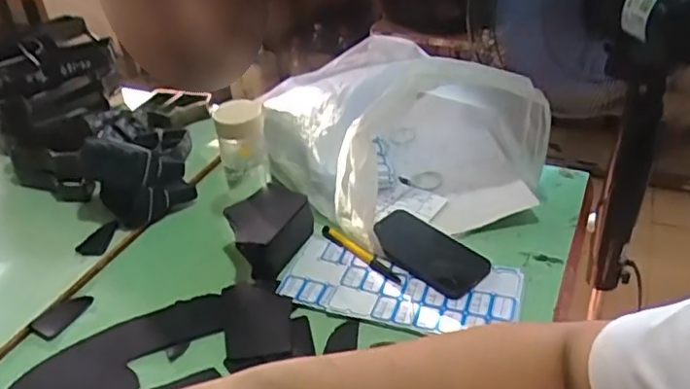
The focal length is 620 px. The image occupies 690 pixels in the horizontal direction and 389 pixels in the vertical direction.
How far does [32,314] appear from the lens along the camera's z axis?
0.701 meters

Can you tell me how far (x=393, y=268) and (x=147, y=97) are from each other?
0.585m

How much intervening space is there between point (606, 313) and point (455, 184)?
36.8 centimetres

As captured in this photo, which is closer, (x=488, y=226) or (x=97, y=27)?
(x=488, y=226)

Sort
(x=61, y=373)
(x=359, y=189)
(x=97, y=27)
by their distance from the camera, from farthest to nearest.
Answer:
1. (x=97, y=27)
2. (x=359, y=189)
3. (x=61, y=373)

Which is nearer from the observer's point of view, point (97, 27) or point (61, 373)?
point (61, 373)

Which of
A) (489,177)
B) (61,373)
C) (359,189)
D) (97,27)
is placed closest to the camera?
(61,373)

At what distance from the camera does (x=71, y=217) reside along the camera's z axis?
83.8cm

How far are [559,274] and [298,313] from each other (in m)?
0.304

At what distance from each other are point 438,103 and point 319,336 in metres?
0.391

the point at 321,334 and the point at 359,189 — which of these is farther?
the point at 359,189

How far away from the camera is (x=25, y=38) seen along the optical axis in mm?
1035

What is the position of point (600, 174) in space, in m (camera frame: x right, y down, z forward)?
(0.823, -0.064, 2.011)

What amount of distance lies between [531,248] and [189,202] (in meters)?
0.453

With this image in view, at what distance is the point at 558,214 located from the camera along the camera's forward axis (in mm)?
803

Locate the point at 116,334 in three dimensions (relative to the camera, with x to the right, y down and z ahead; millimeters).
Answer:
(-249, 151, 677)

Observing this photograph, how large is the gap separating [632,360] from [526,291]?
0.383 m

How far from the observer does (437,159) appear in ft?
3.231

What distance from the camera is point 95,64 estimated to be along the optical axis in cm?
100.2

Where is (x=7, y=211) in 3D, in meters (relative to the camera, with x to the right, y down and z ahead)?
(-0.471, 0.024, 0.869)

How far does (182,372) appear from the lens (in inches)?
24.74

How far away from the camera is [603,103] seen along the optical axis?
0.956 meters

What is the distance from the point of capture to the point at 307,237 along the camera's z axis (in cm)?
77.5
